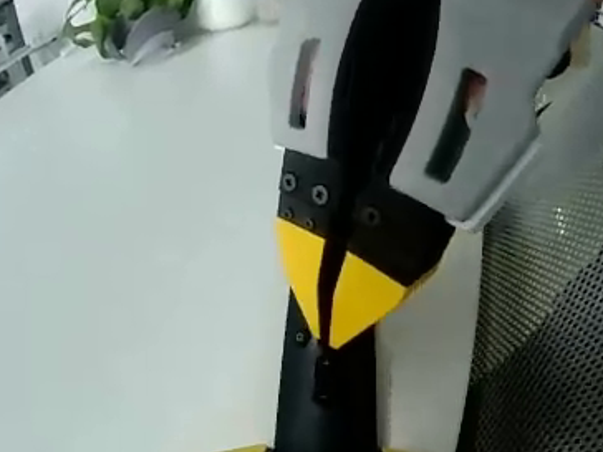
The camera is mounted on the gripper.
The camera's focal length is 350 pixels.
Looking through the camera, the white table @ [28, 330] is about 164 mm away.
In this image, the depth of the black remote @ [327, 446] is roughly 99 mm.
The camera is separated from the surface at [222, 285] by 178 mm.
